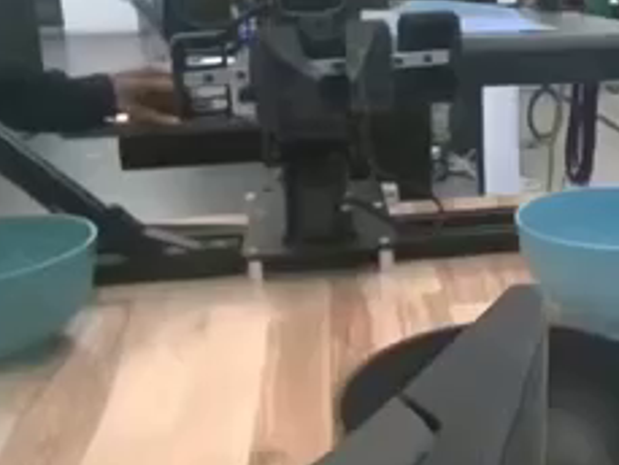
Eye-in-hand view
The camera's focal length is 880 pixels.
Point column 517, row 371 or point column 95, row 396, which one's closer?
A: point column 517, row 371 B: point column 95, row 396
A: point column 517, row 371
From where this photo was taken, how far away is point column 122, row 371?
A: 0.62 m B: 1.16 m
A: 0.62 m
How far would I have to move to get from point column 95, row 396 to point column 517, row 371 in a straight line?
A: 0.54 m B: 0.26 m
A: 0.54 m
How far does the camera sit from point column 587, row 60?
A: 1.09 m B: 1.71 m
A: 1.09 m
